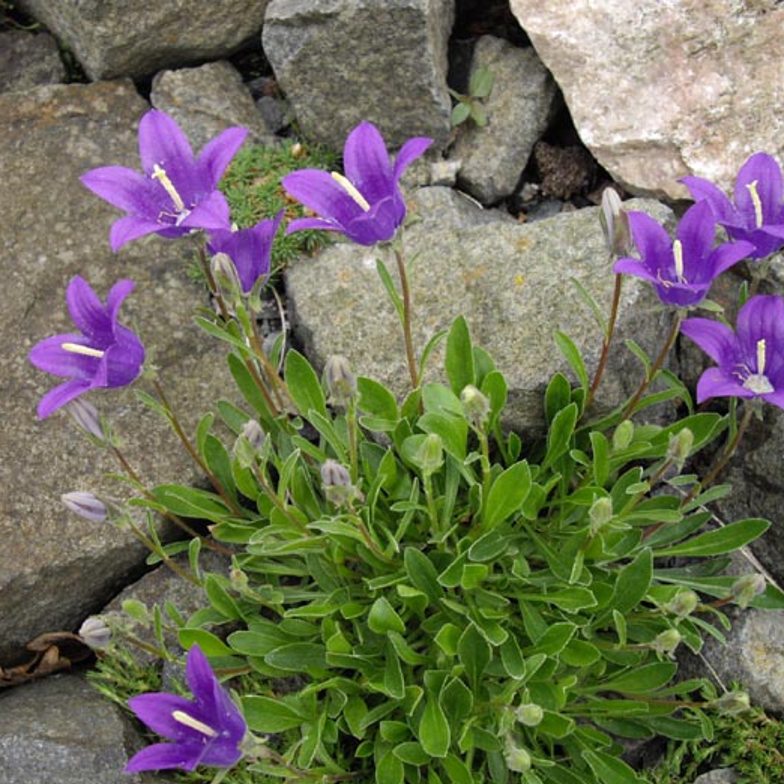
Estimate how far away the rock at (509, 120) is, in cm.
63.5
